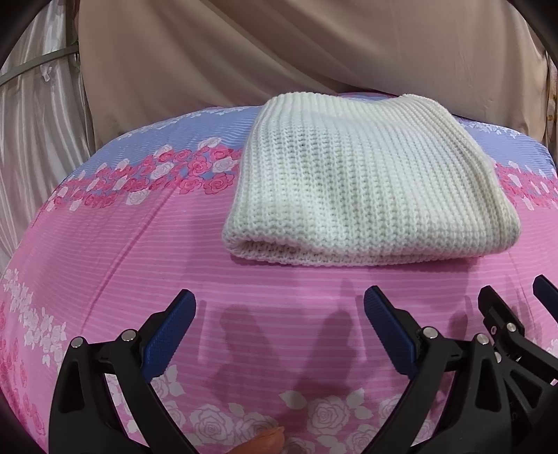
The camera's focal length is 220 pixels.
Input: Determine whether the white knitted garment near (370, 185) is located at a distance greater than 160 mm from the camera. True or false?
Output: False
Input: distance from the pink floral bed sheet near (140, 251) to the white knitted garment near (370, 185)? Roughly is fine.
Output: 193 mm
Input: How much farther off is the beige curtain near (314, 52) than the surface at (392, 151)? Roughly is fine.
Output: 204 mm
